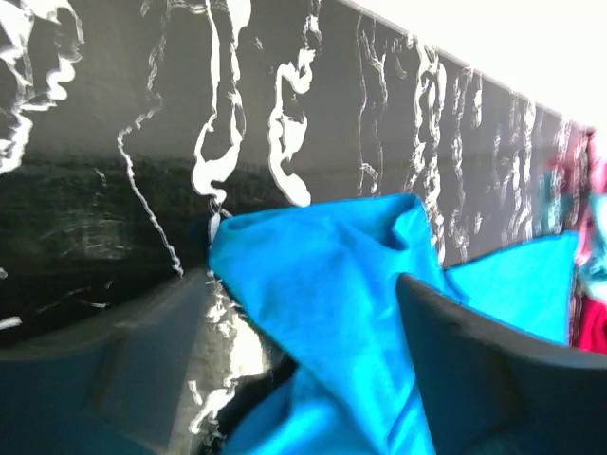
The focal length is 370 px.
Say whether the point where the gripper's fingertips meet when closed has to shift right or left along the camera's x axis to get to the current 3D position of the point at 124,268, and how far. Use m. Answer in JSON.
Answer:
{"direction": "left", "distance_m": 0.064}

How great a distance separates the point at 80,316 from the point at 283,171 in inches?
4.11

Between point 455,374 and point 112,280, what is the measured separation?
0.378ft

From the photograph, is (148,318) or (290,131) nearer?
(148,318)

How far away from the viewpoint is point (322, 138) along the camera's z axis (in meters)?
0.198

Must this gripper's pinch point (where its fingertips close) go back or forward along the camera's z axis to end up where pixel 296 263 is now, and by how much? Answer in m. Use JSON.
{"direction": "forward", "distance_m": 0.024}

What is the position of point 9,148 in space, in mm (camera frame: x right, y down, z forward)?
(-90, -25, 111)

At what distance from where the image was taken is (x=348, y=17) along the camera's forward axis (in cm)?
20.6

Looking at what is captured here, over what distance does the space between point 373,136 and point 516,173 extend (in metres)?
0.242

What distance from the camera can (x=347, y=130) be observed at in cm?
21.0

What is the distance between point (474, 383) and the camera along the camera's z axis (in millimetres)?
75

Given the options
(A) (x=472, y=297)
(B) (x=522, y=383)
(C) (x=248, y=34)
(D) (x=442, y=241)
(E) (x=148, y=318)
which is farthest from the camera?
(A) (x=472, y=297)

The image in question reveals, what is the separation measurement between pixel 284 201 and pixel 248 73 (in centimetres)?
6.1

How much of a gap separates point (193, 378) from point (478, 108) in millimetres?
307

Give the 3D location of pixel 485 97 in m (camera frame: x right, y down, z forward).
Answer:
(0.161, -0.120, 0.328)

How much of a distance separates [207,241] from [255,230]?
0.069 ft

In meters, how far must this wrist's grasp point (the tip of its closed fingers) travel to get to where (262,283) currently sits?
0.023

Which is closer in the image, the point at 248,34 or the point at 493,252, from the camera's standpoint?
the point at 248,34

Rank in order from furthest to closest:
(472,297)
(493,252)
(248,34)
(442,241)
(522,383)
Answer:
(493,252) → (472,297) → (442,241) → (248,34) → (522,383)

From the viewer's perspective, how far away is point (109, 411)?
0.073 meters

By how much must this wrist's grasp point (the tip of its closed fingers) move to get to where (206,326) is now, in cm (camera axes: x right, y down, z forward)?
(-4.0, 2.2, 0.9)

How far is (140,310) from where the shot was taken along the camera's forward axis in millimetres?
95

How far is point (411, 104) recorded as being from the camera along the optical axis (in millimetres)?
250

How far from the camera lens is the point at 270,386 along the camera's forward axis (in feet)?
0.598

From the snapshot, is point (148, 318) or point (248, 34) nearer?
point (148, 318)

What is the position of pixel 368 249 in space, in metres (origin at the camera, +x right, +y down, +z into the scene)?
(0.034, 0.010, 0.198)

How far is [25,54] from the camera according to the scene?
112mm
